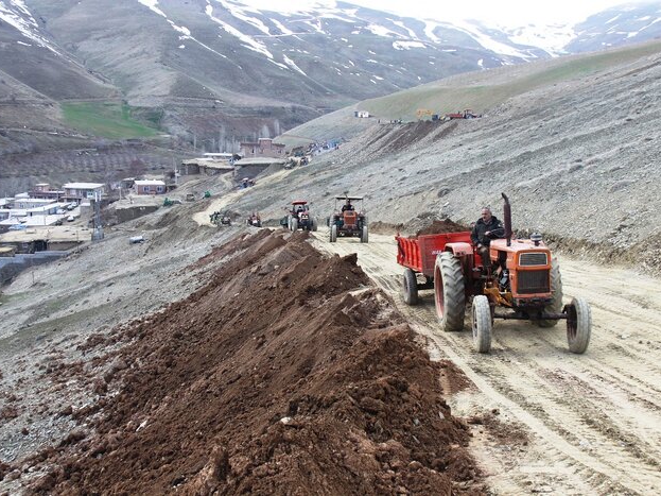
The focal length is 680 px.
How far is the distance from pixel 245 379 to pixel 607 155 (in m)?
20.0

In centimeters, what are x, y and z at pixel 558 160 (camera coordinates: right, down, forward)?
(942, -359, 2800)

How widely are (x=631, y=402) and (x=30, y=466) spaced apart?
8.94 meters

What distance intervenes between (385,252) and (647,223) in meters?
7.53

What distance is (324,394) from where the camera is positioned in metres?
7.12

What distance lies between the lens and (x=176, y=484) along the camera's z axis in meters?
6.62

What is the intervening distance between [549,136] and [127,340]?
2526cm

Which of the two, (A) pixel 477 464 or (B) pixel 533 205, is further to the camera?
(B) pixel 533 205

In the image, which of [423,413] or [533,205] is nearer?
[423,413]

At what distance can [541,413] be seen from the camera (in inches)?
280

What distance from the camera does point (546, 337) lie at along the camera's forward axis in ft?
33.4

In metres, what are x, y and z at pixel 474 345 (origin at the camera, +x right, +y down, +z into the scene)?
(2.07, 1.40, 9.75)

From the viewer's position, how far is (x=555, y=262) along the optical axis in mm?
10634

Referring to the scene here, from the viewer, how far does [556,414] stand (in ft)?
23.1

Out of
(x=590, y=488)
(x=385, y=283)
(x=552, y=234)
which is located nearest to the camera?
(x=590, y=488)

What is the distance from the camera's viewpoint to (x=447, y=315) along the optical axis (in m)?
10.6

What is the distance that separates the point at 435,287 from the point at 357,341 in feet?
9.94

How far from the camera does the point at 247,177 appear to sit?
68.6 metres

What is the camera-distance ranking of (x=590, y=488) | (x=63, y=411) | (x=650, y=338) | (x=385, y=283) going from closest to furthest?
(x=590, y=488) → (x=650, y=338) → (x=63, y=411) → (x=385, y=283)

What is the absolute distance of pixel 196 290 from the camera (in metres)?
20.8

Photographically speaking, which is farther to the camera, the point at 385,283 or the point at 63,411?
the point at 385,283

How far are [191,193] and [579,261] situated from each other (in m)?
55.4

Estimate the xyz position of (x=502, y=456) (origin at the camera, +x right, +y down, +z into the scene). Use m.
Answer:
(1.56, 1.89, 6.18)
